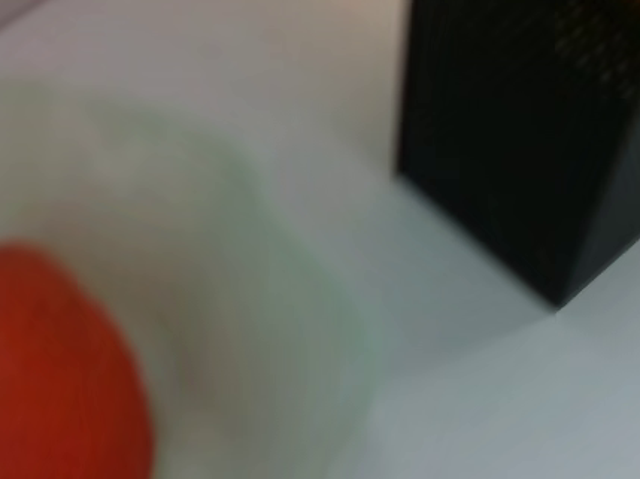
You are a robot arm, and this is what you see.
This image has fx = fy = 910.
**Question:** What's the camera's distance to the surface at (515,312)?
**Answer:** Approximately 15.2 in.

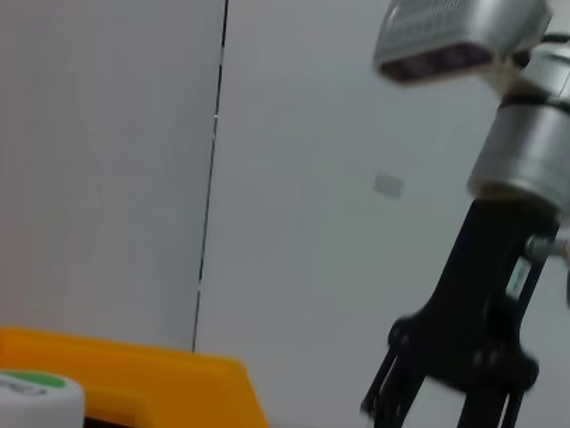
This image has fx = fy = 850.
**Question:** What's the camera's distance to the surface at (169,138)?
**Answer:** Approximately 32.9 in.

